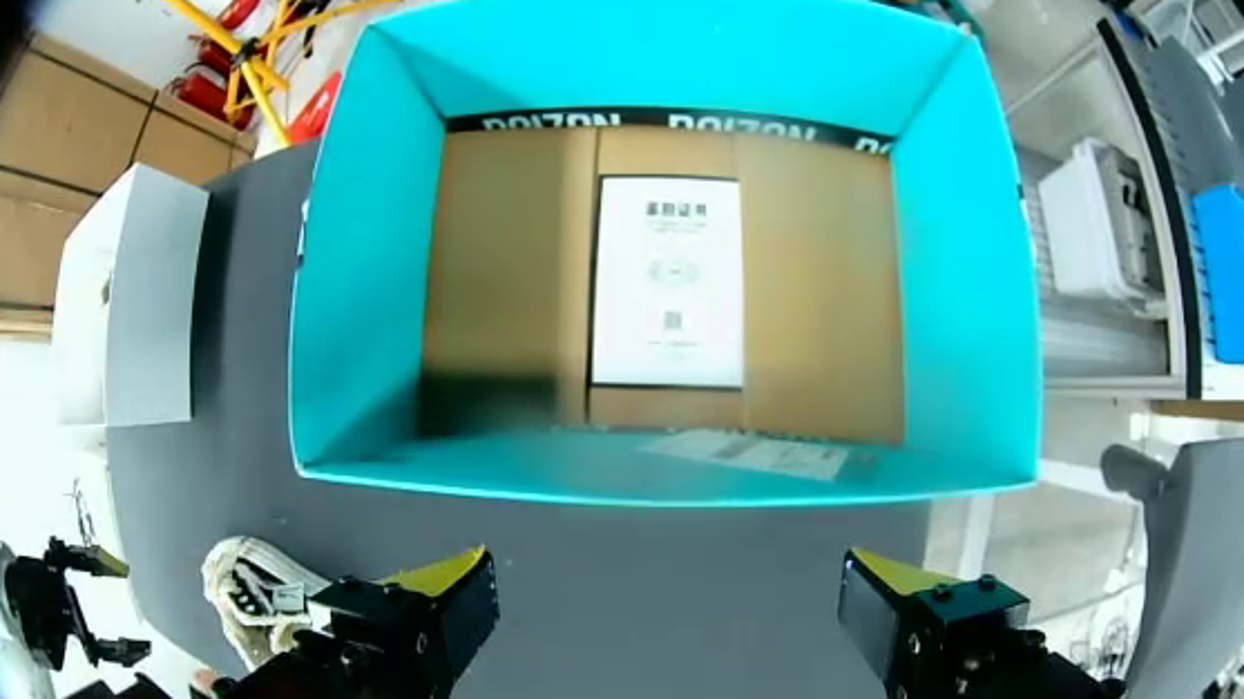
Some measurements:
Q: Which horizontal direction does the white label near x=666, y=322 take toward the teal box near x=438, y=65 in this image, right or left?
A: left
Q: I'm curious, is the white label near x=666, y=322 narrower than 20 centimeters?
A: yes
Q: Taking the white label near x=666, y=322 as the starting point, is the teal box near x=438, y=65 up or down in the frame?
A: up
